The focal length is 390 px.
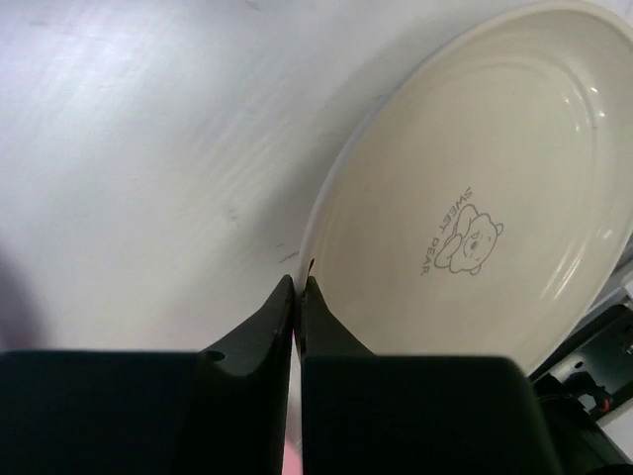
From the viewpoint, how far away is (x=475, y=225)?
186mm

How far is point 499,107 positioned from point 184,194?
142mm

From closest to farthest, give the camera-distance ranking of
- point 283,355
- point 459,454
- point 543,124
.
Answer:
point 459,454 → point 283,355 → point 543,124

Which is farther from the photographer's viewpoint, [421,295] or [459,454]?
[421,295]

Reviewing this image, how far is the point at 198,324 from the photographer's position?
207 mm

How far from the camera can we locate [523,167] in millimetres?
181

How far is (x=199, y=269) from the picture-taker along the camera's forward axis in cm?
19.3

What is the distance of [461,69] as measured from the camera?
0.146 meters

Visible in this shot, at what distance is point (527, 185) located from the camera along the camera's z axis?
186mm

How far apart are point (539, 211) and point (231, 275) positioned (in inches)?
6.29

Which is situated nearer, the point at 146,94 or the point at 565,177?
the point at 146,94

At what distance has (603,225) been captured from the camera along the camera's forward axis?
20.5cm

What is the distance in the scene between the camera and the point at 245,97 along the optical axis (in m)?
0.161

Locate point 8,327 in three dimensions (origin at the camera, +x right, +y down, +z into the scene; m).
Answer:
(-0.151, 0.041, 0.188)

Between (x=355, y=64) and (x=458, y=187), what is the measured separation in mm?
70

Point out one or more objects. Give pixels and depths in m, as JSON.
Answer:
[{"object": "cream plate", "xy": [465, 218], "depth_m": 0.182}]

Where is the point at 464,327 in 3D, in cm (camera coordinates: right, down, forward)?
(8.0, 4.6, 21.0)

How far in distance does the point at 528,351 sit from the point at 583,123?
128 millimetres
